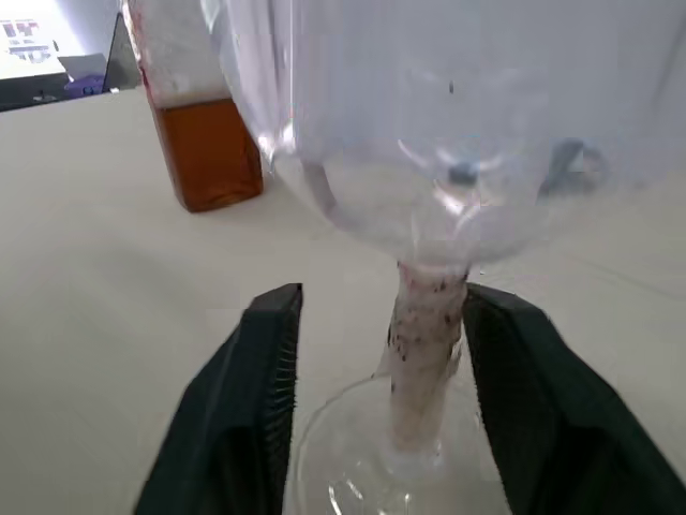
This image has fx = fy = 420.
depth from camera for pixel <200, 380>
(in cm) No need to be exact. ~7 cm
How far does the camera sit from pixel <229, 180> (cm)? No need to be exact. ~27 cm
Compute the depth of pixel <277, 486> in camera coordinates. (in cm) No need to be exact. ~7 cm
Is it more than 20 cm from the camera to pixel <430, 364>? nope
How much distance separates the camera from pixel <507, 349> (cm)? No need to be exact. ~7 cm
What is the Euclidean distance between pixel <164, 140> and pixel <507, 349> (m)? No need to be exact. ~0.23 m
